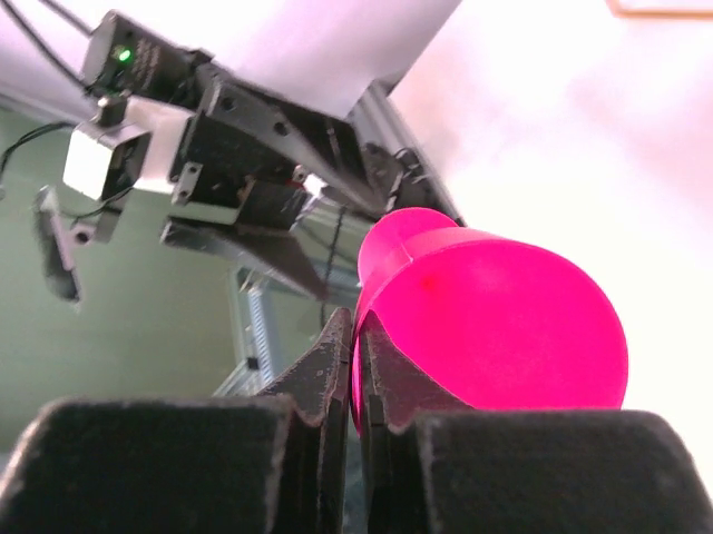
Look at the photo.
What distance separates pixel (115,478) from the camera? 3.1 centimeters
I'd like to know which is nearer the camera: pixel (418,466) or pixel (449,31). pixel (418,466)
Is pixel (44,352) less than 100 centimeters out from the lens? (yes/no) no
the camera and pixel (5,302) less than 240 centimeters apart? (yes/no) yes
Where along the depth axis is pixel (193,230), counting from the camera? 29.3 centimeters
